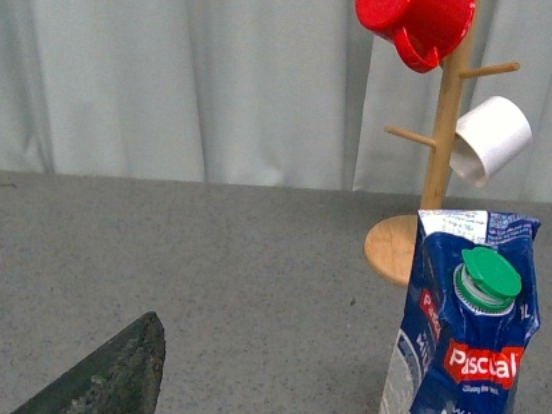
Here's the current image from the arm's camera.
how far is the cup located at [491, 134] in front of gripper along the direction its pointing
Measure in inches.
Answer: roughly 16.2 in
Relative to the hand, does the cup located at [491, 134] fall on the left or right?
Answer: right
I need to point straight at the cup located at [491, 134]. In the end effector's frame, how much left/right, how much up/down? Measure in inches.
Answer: right by 5.6 in, down by 4.1 in
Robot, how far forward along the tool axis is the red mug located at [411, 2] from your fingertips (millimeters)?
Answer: roughly 342 mm
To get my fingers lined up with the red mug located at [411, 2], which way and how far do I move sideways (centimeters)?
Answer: right by 4.8 cm
